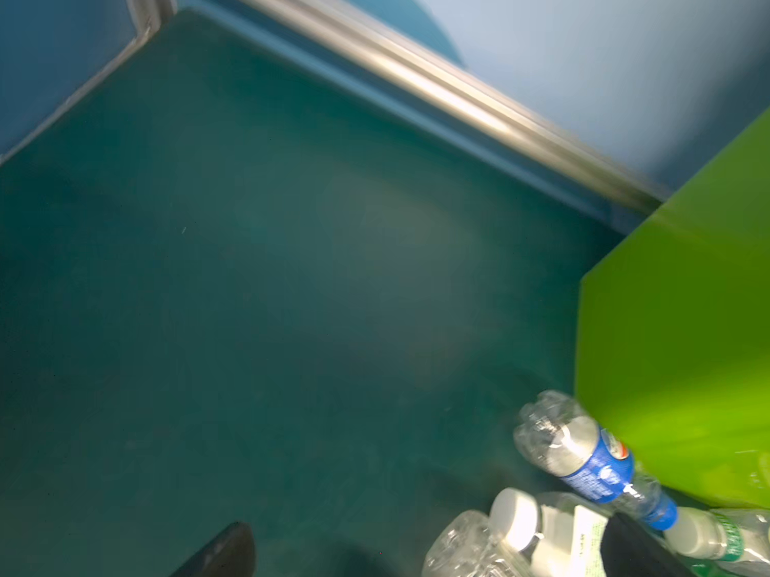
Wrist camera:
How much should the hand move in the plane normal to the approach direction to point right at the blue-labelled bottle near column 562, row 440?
Right 114 millimetres, down 111 millimetres.

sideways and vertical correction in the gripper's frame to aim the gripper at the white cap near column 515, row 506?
Right 70 millimetres, down 140 millimetres.

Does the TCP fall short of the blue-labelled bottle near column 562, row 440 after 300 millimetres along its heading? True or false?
False.

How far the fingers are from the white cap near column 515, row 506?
Roughly 194 millimetres.

